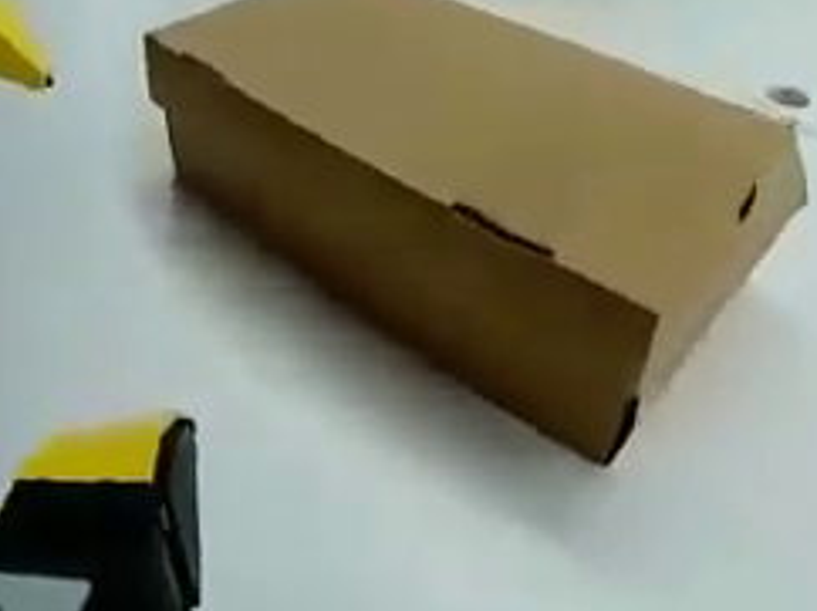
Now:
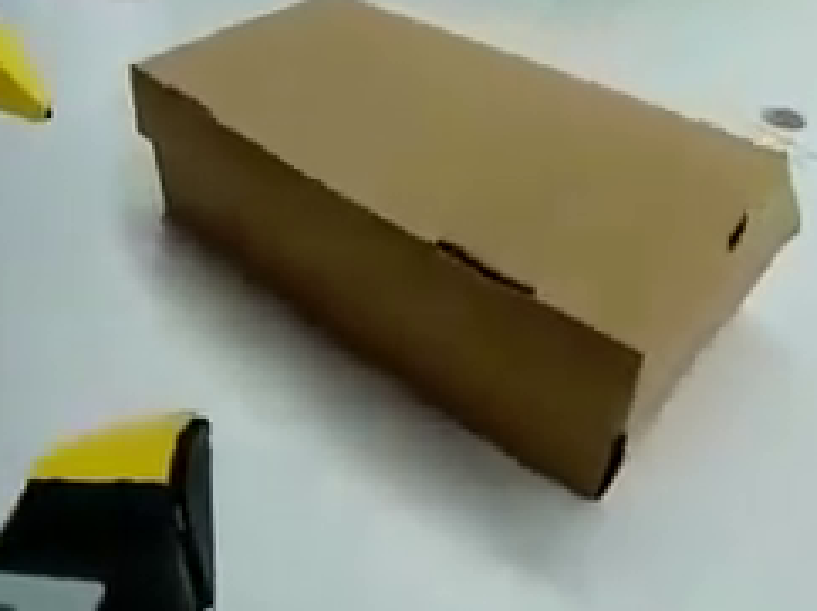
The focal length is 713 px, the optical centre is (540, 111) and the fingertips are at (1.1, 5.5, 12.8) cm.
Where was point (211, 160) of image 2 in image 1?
[224, 130]
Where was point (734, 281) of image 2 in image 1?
[744, 252]
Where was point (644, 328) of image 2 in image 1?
[657, 291]
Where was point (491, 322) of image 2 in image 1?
[508, 286]
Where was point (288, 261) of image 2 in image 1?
[304, 230]
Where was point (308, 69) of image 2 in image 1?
[324, 38]
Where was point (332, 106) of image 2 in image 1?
[348, 74]
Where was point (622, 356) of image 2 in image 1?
[638, 317]
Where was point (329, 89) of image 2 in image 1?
[344, 58]
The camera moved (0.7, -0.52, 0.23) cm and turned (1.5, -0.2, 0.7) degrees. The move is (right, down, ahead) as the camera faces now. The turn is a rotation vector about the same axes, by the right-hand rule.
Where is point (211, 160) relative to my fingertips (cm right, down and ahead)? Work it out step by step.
In image 1: (224, 130)
Lens distortion: too large to triangulate
Depth ≈ 30.9 cm
Right of the camera ≈ -15.5 cm
Down from the camera ≈ 2.3 cm
Offset = (right, down, depth) - fingertips = (-15.5, 2.3, 30.9) - (1.1, 5.5, 12.8) = (-16.6, -3.2, 18.1) cm
Would closing now pinch that exact spot? no
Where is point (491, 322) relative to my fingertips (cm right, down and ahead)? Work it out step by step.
In image 1: (508, 286)
Lens distortion: small
Without the rotation = (508, 286) rotated by (-1.5, 0.2, -0.7) degrees = (513, 306)
Disparity in x = 513 - 491 = 22 px
Pixels from centre = 513 - 540 = -27 px
Depth = (focal length × move right - pixels from centre × move ahead) / disparity = (713 × 0.7 - (-27) × 0.23) / 22 = (499.1 - (-6.21)) / 22 = 505.31 / 22 = 23.0 cm
Right of the camera ≈ -1.7 cm
Down from the camera ≈ 7.0 cm
Offset = (right, down, depth) - fingertips = (-1.7, 7.0, 23.0) - (1.1, 5.5, 12.8) = (-2.8, 1.5, 10.2) cm
Would closing now pinch that exact spot? no
